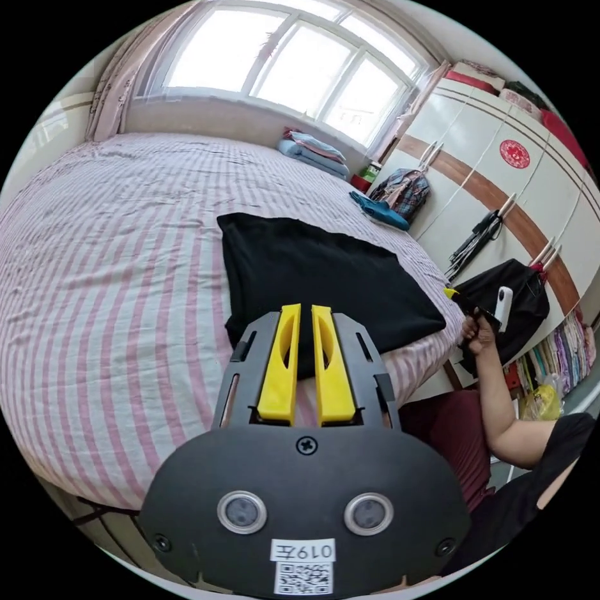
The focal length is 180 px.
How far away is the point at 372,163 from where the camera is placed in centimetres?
207.9

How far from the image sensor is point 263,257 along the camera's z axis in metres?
0.344

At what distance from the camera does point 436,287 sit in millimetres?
696

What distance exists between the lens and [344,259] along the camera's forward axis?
0.476 meters

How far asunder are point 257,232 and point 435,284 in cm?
81.6

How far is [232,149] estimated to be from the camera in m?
0.958

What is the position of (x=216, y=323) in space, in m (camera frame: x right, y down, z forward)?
(-0.118, 0.032, 0.236)

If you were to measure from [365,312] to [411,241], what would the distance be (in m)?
0.980

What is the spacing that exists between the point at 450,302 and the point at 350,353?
36.56 inches

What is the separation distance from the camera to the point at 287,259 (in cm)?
37.3

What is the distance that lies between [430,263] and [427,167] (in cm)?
153.4

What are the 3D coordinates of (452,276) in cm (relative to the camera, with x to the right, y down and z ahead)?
(146.9, -23.9, 135.5)

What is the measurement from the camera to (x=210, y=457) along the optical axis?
0.127ft

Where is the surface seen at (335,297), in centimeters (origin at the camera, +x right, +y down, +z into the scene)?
(7.2, -0.6, 35.5)

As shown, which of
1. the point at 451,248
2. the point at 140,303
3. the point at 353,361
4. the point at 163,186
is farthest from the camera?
the point at 451,248

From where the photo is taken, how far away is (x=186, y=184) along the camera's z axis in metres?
0.470

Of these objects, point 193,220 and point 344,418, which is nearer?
point 344,418

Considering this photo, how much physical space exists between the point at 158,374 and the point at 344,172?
214.2cm

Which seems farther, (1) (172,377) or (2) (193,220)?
(2) (193,220)

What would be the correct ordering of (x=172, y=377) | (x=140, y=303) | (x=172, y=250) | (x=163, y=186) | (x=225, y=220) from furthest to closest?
(x=163, y=186)
(x=225, y=220)
(x=172, y=250)
(x=140, y=303)
(x=172, y=377)

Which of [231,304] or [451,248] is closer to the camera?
[231,304]

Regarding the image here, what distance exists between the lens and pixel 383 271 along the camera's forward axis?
53.3 centimetres

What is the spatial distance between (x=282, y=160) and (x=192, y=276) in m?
1.354
